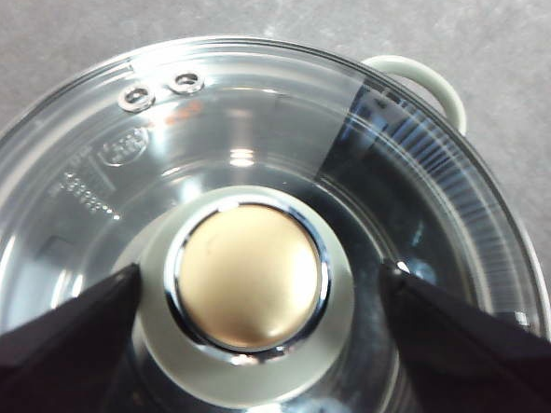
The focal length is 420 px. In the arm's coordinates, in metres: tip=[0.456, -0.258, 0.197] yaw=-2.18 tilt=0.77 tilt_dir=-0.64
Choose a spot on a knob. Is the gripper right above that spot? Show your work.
Knob: at (250, 278)
Going straight down, the gripper lands at: (259, 275)
Error right in the image ~ -0.003 m
Error up in the image ~ -0.005 m
Image right, in the arm's axes = (cos(yaw), sin(yaw)) = (cos(-2.18), sin(-2.18)) = (-0.572, -0.820)
Image up, in the arm's axes = (-sin(yaw), cos(yaw)) = (0.820, -0.572)
Move = error right * image right + error up * image up = -0.003 * (-0.572, -0.820) + (-0.005) * (0.820, -0.572) = (-0.002, 0.005) m
New position = tip + move = (0.456, -0.258) + (-0.002, 0.005) = (0.454, -0.253) m
Length of the move = sqrt((-0.002)**2 + 0.005**2) = 0.005 m
Lined up (within 0.02 m)? 0.005 < 0.02, so yes
